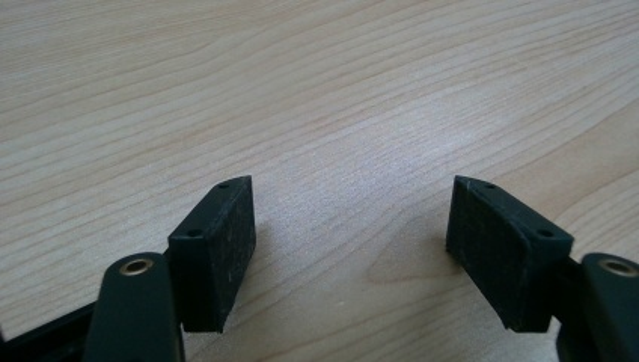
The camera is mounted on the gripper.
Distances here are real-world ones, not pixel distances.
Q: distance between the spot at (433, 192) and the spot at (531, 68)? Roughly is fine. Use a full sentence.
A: The vector from the spot at (433, 192) to the spot at (531, 68) has a length of 3 in.
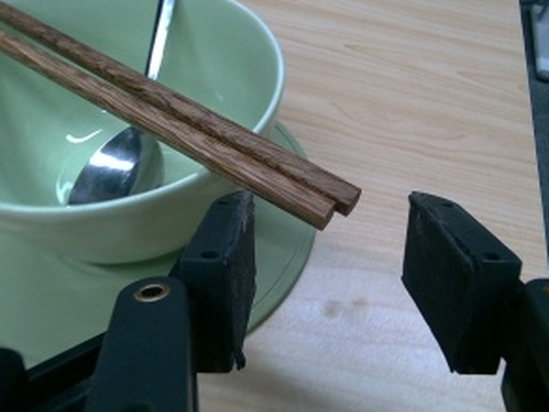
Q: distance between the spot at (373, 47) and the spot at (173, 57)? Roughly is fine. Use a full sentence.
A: The vector from the spot at (373, 47) to the spot at (173, 57) has a length of 6 in.
